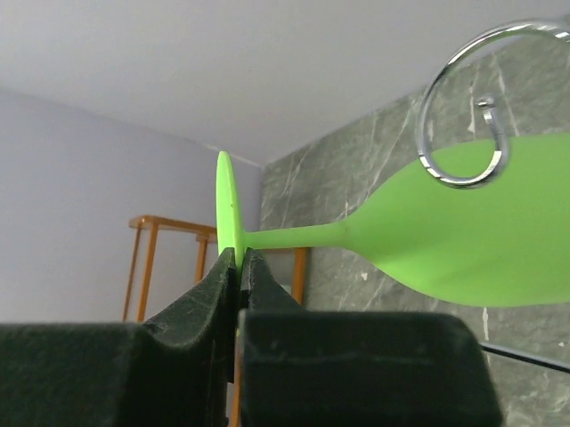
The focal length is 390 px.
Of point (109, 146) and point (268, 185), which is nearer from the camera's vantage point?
point (109, 146)

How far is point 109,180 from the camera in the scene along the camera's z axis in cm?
73.0

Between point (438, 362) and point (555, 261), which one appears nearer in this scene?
point (438, 362)

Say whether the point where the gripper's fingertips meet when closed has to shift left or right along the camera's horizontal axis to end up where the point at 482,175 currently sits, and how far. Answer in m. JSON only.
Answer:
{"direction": "right", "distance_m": 0.090}

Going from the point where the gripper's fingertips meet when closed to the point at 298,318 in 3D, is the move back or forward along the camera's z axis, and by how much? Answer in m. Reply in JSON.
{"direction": "back", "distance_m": 0.114}

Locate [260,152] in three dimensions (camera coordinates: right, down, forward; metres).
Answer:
(-0.056, -0.136, 0.860)

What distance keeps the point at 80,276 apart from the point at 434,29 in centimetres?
67.5

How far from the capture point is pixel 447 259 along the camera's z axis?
156 mm

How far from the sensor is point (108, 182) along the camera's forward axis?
28.70 inches

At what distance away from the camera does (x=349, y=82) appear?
0.58 meters

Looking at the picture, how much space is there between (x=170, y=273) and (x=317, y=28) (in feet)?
1.74

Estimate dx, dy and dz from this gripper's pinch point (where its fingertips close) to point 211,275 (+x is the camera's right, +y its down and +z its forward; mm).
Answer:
(-7, 1, -32)

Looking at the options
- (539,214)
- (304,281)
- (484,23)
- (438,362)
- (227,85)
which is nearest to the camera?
(438,362)

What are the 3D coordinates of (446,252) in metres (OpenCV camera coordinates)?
(0.063, 0.015, 0.155)

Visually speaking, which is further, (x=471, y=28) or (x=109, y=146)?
(x=109, y=146)

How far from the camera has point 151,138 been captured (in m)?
0.79

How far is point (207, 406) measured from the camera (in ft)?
0.20

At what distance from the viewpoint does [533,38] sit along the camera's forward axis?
45.4cm

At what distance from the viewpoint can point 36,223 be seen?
0.65m

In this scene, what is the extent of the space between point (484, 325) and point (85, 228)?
2.131 ft

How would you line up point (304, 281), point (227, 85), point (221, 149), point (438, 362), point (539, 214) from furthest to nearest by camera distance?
point (221, 149)
point (304, 281)
point (227, 85)
point (539, 214)
point (438, 362)

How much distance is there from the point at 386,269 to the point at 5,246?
2.243 feet

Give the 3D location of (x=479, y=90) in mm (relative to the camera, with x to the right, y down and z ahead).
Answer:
(243, -155, 497)

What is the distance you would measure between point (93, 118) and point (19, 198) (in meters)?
0.20

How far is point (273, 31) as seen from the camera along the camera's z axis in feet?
1.61

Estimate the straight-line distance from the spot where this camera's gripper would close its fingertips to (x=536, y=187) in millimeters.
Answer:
113

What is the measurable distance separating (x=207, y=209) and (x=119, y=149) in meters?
0.22
